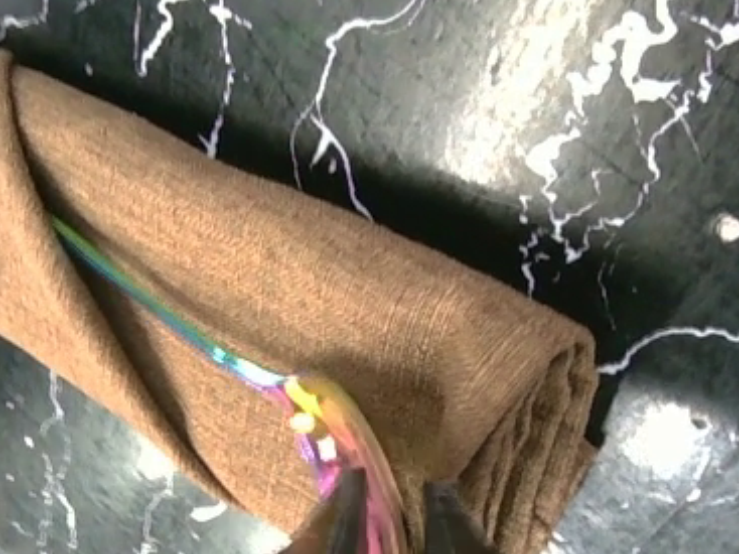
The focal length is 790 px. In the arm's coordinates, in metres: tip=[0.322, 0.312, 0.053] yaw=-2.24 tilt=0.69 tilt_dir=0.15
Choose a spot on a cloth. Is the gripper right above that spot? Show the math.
Cloth: pixel (474, 379)
Where the gripper would land: (416, 472)
Error right in the image ≈ 0.011 m
Error up in the image ≈ 0.023 m
Image right, in the arm's axes = (cos(yaw), sin(yaw)) = (cos(-2.24), sin(-2.24)) = (-0.620, -0.784)
Image up, in the arm's axes = (-sin(yaw), cos(yaw)) = (0.784, -0.620)
Move = error right * image right + error up * image up = 0.011 * (-0.620, -0.784) + 0.023 * (0.784, -0.620) = (0.011, -0.023) m
Goal = tip + move = (0.322, 0.312) + (0.011, -0.023) = (0.333, 0.289) m
Distance to move = sqrt(0.011^2 + (-0.023)^2) = 0.025 m
Lined up (within 0.02 m)? 0.025 >= 0.02, so no
